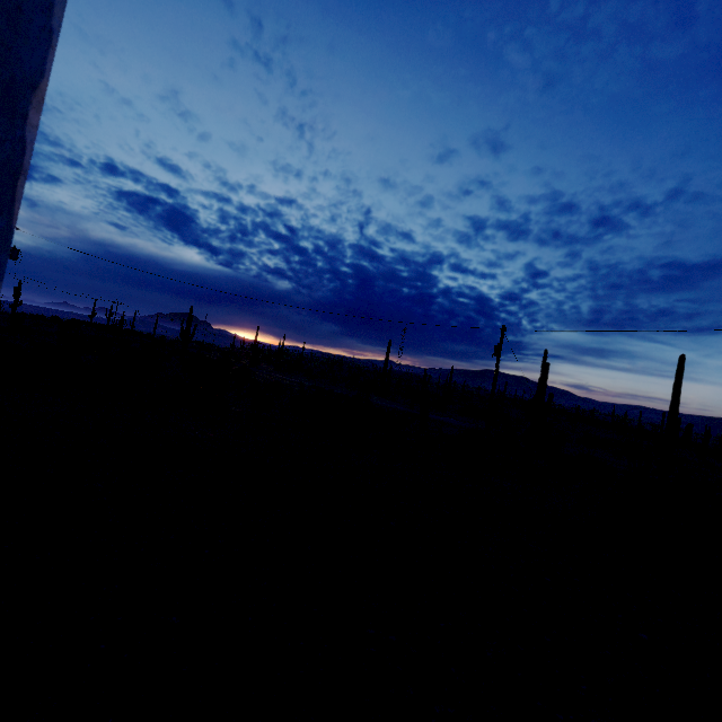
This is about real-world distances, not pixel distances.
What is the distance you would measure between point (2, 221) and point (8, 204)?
0.03 m

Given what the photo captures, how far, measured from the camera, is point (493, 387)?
23453 millimetres

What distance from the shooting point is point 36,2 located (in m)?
0.55

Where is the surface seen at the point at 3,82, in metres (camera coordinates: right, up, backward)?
(-0.52, 0.41, -0.53)

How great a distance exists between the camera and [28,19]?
0.55 metres

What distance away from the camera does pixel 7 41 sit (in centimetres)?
52

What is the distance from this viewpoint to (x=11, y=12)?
519 millimetres

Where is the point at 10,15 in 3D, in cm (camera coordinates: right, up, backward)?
(-50, 50, -52)

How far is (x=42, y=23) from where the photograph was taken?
570mm

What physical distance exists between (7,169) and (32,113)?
108mm

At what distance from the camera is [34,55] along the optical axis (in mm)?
567

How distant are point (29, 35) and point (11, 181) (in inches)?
8.6

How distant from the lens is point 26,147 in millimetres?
584

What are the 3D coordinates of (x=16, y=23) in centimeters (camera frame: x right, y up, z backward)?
(-50, 49, -53)

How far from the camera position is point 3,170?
0.55 meters
